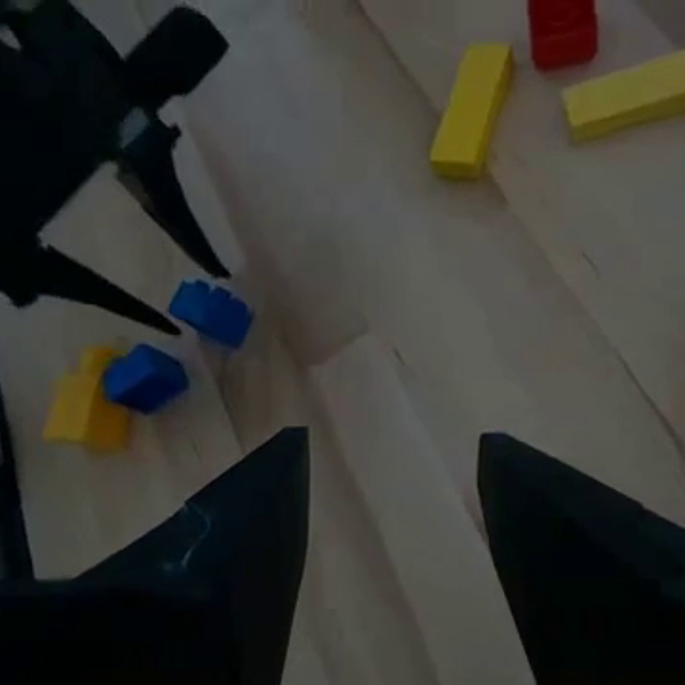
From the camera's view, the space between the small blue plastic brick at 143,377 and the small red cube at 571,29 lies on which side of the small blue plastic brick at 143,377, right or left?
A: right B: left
A
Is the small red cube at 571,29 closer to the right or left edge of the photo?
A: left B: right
B
